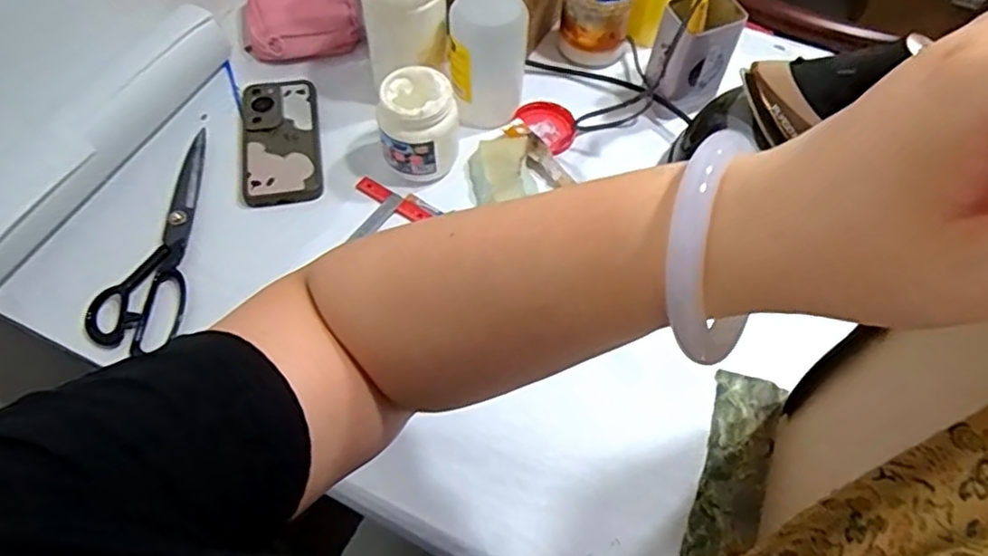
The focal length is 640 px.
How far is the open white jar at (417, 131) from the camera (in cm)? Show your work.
Edge pixels: (417, 65), (417, 183)
Physical span parallel to the image plane ≈ 11.8 cm
Apparent span = 183 - 65 = 118 px
Distance from the camera = focal length * physical span / apparent span = 640 * 11.8 / 118 = 64.0 cm
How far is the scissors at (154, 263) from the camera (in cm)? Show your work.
Edge pixels: (206, 133), (84, 329)
Physical span parallel to the image plane ≈ 22.4 cm
Apparent span = sqrt((206 - 84)^2 + (329 - 133)^2) = 231 px
Distance from the camera = focal length * physical span / apparent span = 640 * 22.4 / 231 = 62.1 cm
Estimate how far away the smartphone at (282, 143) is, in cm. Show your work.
Edge pixels: (281, 81), (281, 204)
Physical span parallel to the image plane ≈ 13.2 cm
Apparent span = 204 - 81 = 123 px
Distance from the camera = focal length * physical span / apparent span = 640 * 13.2 / 123 = 68.7 cm
